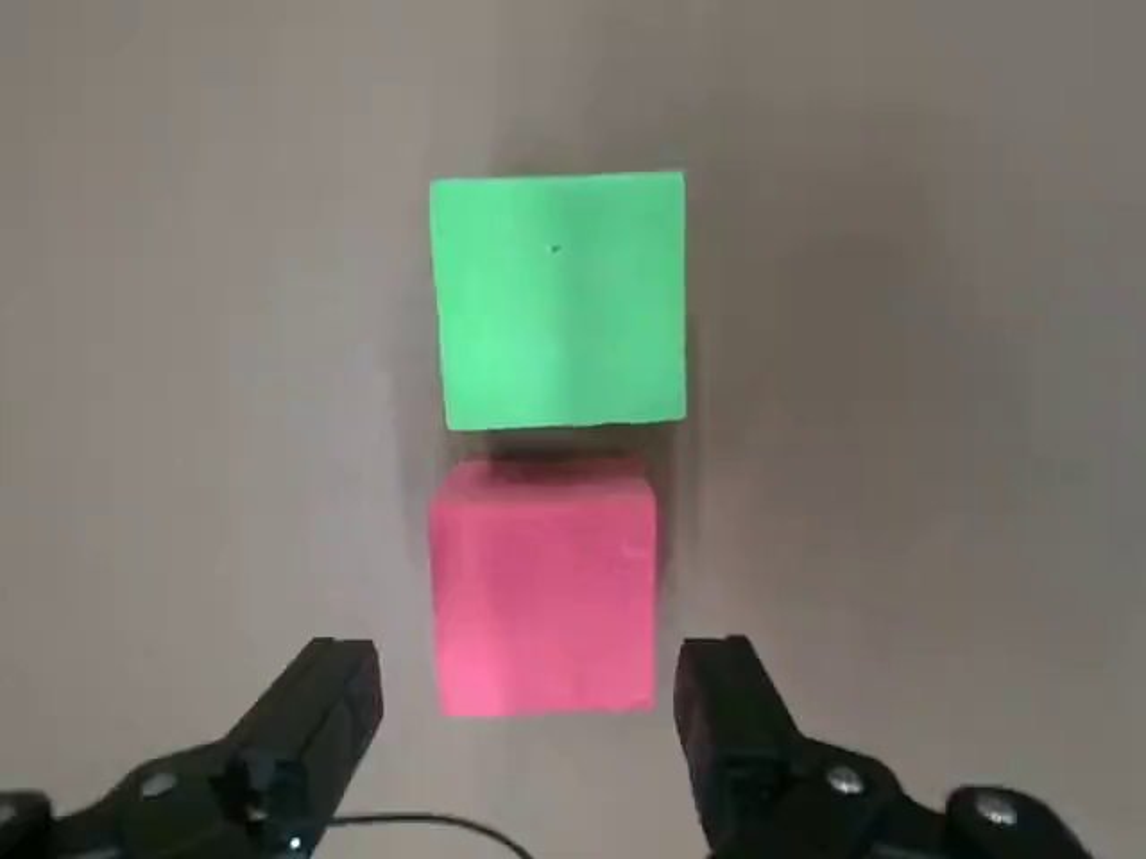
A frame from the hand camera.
Query: Can you estimate how wide the red cube at pixel (x=543, y=582) actually is? Answer in metres. Just the number.
Result: 0.059
Query: If you measured straight from the green cube at pixel (x=557, y=301) to the red cube at pixel (x=543, y=582) with a ruler, what would you get? Answer in metres. Just the number.
Result: 0.072
Query: What's the distance to the green cube at pixel (x=557, y=301) from the camera position? Answer in metres. Just the number.
Result: 0.167
